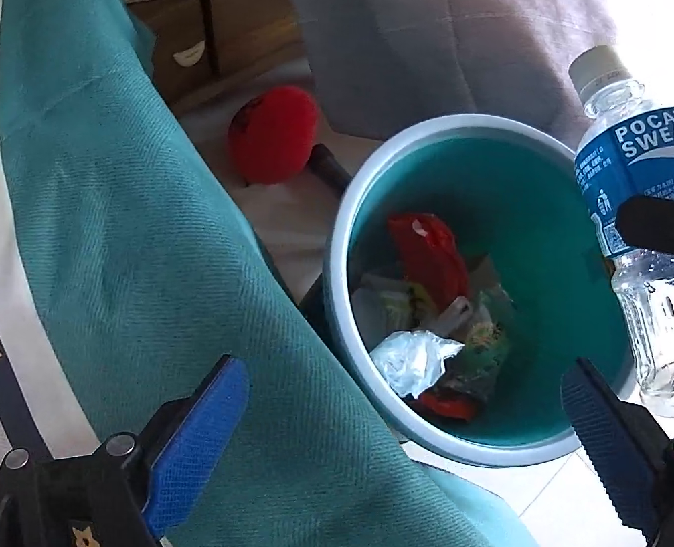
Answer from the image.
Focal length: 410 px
What's the range from the camera to the surface at <240, 351>, in cm?
Answer:
15.0
How far off is the surface at <498, 51> from whoever took this picture, in cm?
Answer:
27.7
I want the depth gap: how far behind the surface at <102, 344> is the surface at <556, 304>, in cm?
Answer:
19.0
The surface at <436, 391> — depth, in cm?
Answer:
34.1
Guess how far the surface at <407, 545> is from the lens. Answer in cm.
Answer:
13.4
I want to know how far the surface at <324, 9> is from the camera. Answer in cm.
Answer:
36.6
Calculate the distance from the surface at <498, 51> to the surface at <436, 391>. Answer in cm.
Answer:
29.4
